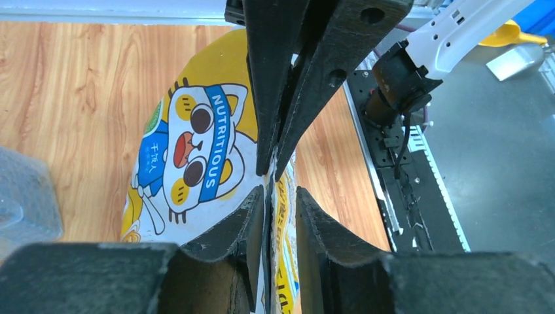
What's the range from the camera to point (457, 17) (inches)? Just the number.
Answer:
12.9
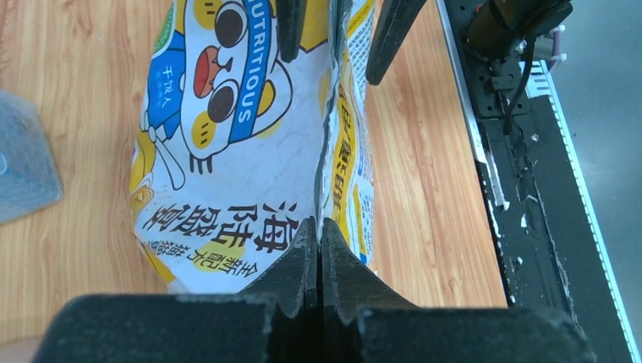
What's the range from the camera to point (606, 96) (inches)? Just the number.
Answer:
18.5
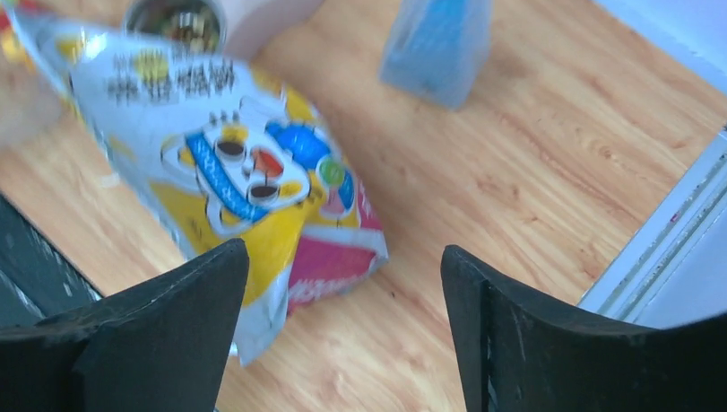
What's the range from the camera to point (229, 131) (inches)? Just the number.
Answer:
12.6
